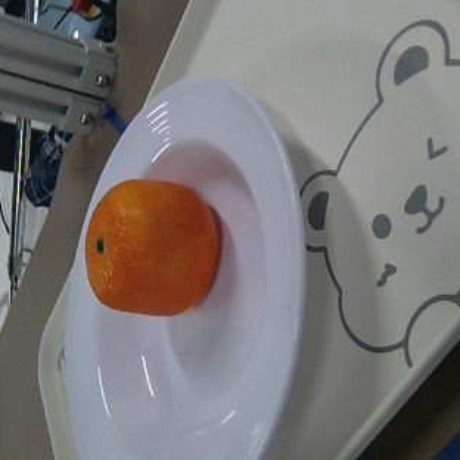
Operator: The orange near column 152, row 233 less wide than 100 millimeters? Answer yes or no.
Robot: Yes
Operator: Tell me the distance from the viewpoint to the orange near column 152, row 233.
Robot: 304 millimeters
